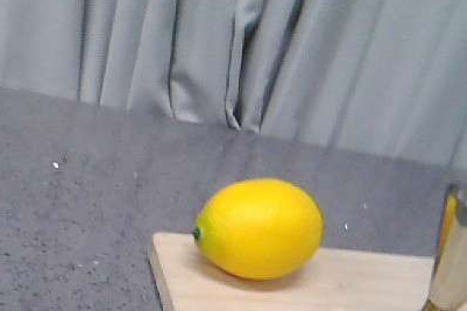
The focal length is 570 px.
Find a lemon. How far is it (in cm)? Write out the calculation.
Pixel: (260, 228)
Edge pixels: (195, 228), (323, 228)
Size in the image = 323 - 195 = 128 px
Actual size ≈ 8.2 cm
Distance = focal length × actual size / size in the image = 570 × 8.2 / 128 = 36.5 cm
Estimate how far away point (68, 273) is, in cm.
37.2
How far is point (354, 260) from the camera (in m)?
0.447
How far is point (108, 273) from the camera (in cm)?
38.3
